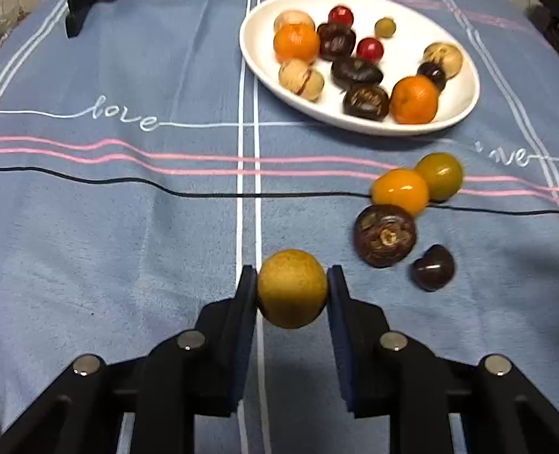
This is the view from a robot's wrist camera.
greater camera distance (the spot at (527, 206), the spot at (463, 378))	spot at (527, 206)
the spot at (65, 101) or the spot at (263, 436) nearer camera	spot at (263, 436)
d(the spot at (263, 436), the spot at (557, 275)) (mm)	267
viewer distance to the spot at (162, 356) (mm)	77
